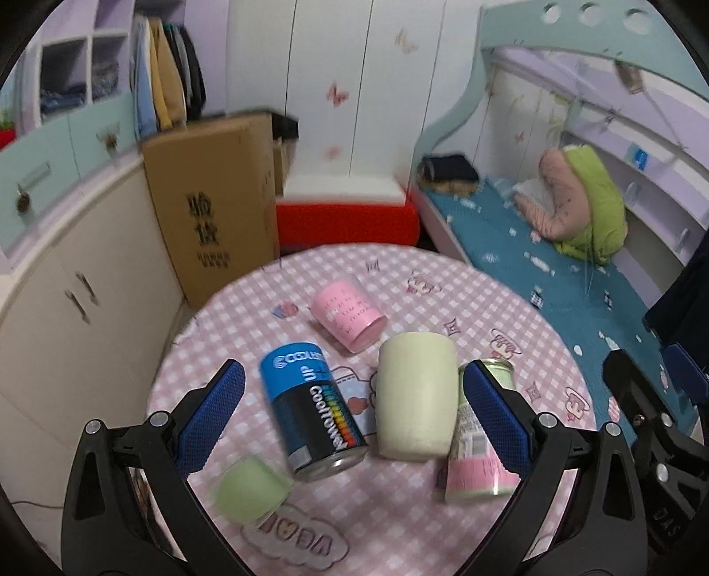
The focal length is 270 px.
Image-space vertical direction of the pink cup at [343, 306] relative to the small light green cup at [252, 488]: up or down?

up

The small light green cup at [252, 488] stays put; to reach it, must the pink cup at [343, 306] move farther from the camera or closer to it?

closer

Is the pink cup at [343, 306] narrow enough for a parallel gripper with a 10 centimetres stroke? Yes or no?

yes

